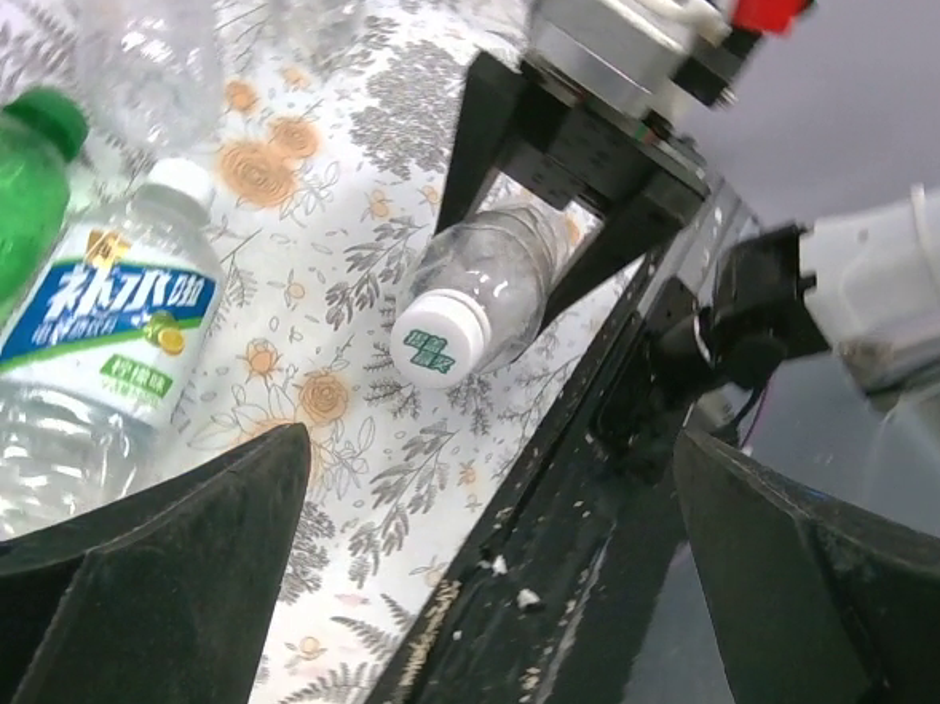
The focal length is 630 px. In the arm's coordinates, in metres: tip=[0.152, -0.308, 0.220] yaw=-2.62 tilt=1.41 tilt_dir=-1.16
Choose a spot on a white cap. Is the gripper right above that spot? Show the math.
White cap: at (441, 336)
Going straight down, the gripper lands at: (258, 571)
Error right in the picture ≈ 0.003 m
Error up in the picture ≈ 0.050 m
Picture right, in the arm's axes = (cos(yaw), sin(yaw)) = (cos(-2.62), sin(-2.62)) = (-0.867, -0.498)
Picture up, in the arm's axes = (-sin(yaw), cos(yaw)) = (0.498, -0.867)
Move = error right × picture right + error up × picture up = 0.003 × (-0.867, -0.498) + 0.050 × (0.498, -0.867) = (0.022, -0.045) m
Goal = tip + move = (0.152, -0.308) + (0.022, -0.045) = (0.174, -0.353) m
Distance to move = √(0.022² + (-0.045)²) = 0.050 m
Lined up (within 0.02 m)? 0.050 ≥ 0.02, so no
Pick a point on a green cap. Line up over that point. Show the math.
Green cap: at (43, 109)
Going straight down, the gripper lands at: (258, 571)
Error right in the picture ≈ -0.143 m
Error up in the picture ≈ 0.181 m
Picture right, in the arm's axes = (cos(yaw), sin(yaw)) = (cos(-2.62), sin(-2.62)) = (-0.867, -0.498)
Picture up, in the arm's axes = (-sin(yaw), cos(yaw)) = (0.498, -0.867)
Move = error right × picture right + error up × picture up = -0.143 × (-0.867, -0.498) + 0.181 × (0.498, -0.867) = (0.214, -0.086) m
Goal = tip + move = (0.152, -0.308) + (0.214, -0.086) = (0.366, -0.394) m
Distance to move = √(0.214² + (-0.086)²) = 0.231 m
Lined up before the move (within 0.02 m)? 0.231 ≥ 0.02, so no
